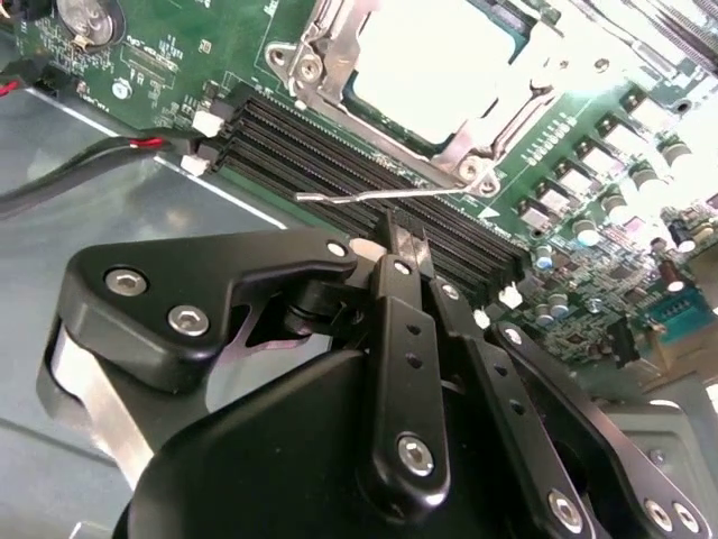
The camera is separated from pixel (349, 198) by 19.2 centimetres.
Relative to the camera, the cpu cover at (327, 51) sits at a depth of 14.9 centimetres.
Of the thin metal locking lever at (381, 197) and pixel (502, 480), the one in front from the camera's view is pixel (502, 480).
The depth of pixel (516, 24) is 13.4 centimetres.
From the lens, pixel (320, 398) is about 7.5 centimetres away.
Judging by eye, pixel (361, 464) is 6.4 centimetres from the camera.
The estimated depth of pixel (384, 151) from the camera is 17.5 centimetres.
Pixel (490, 148) sits 16.5 centimetres from the camera.
